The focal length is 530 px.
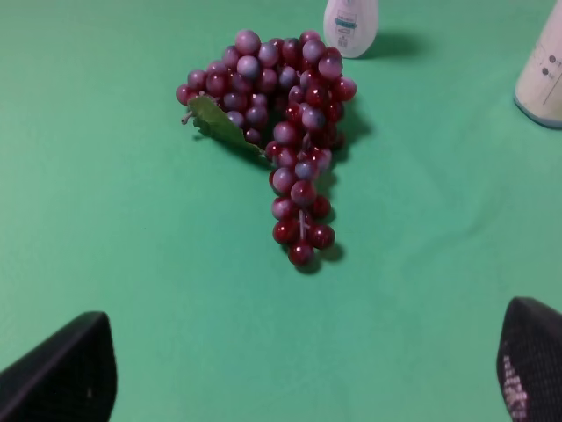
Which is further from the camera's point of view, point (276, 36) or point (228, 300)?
point (276, 36)

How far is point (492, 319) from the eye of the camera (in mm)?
323

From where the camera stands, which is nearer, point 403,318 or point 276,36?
point 403,318

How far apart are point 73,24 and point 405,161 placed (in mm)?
322

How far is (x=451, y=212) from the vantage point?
1.220 ft

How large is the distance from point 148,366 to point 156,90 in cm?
23.5

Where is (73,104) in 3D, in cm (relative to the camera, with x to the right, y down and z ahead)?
(-16.5, -8.3, 43.0)

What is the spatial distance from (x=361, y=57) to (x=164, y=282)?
0.269 meters

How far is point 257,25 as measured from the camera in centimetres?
49.6

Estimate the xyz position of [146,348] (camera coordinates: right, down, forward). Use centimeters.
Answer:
(-7.7, 8.0, 30.7)

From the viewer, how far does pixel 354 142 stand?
41.2 cm

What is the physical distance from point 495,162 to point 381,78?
0.120m

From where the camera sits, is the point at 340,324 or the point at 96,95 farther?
the point at 96,95

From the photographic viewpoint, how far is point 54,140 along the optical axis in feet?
1.333

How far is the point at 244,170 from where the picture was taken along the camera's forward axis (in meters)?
0.393

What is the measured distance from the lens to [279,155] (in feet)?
1.209

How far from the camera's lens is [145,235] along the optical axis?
356 mm

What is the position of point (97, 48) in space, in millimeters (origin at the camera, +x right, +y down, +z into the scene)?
(-160, -139, 470)

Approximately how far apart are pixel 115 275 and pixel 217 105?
0.132 metres

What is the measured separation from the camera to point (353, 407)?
11.38 inches

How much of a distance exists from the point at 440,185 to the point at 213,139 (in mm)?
172
